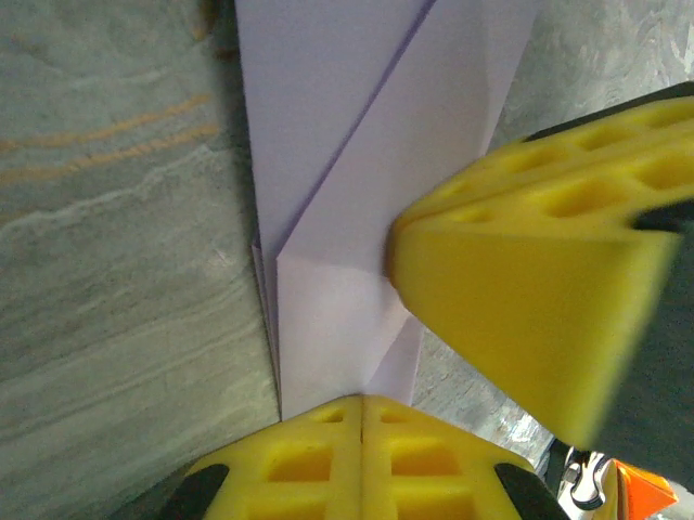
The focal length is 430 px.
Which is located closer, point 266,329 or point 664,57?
point 266,329

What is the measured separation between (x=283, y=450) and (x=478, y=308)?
40 mm

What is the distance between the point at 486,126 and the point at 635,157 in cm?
3.8

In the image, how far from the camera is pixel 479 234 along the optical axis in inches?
2.40

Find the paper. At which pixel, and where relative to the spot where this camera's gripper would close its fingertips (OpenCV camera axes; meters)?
(336, 218), offset (-0.004, -0.042, -0.023)

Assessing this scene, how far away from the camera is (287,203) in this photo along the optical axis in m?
0.062

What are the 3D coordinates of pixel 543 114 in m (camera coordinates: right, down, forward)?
(0.053, -0.040, 0.117)

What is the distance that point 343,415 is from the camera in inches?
3.15

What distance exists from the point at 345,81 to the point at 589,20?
0.098m

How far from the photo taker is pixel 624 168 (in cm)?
6.2

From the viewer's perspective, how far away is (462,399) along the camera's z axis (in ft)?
0.453

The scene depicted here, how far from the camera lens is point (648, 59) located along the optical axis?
0.563 ft

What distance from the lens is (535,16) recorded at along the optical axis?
0.317 feet

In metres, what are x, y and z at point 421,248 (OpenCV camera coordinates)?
(0.011, -0.002, 0.070)

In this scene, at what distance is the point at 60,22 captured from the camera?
0.127 feet

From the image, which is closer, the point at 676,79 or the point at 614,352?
the point at 614,352

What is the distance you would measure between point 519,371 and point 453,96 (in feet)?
0.174
